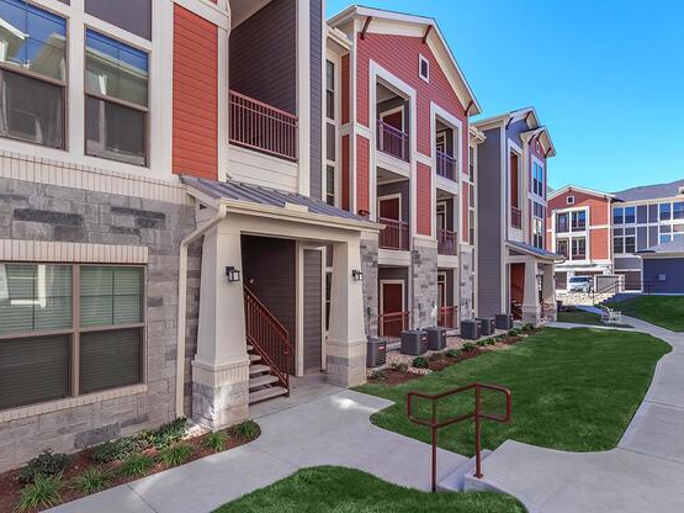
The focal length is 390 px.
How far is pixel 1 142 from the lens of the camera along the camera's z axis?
16.7ft

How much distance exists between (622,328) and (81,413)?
70.6 feet

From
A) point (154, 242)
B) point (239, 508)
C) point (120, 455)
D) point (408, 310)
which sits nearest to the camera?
point (239, 508)

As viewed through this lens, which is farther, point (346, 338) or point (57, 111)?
point (346, 338)

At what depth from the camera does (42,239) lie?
535 centimetres

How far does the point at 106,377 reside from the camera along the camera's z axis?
5.96m

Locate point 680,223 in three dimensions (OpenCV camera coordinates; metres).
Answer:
(35.59, -3.42, 40.94)

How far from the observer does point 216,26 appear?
743 centimetres

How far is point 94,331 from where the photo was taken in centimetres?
582

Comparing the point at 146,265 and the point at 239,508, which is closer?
the point at 239,508

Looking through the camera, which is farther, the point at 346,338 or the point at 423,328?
the point at 423,328

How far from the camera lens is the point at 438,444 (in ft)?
19.6

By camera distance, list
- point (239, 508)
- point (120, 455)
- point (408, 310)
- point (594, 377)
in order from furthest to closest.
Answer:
1. point (408, 310)
2. point (594, 377)
3. point (120, 455)
4. point (239, 508)

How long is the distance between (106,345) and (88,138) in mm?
3098

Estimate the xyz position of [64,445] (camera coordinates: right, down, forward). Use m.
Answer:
(-3.84, 2.62, 5.50)

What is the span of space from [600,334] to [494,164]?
31.8ft

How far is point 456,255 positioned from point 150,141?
46.2ft

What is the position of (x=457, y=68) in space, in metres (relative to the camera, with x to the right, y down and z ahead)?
(5.08, -8.23, 17.19)

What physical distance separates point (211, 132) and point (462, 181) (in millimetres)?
13610

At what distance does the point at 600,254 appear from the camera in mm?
44482

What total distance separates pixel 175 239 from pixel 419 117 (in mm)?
11612

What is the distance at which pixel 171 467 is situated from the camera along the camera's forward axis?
532cm

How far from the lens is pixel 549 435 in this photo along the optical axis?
5.88 meters
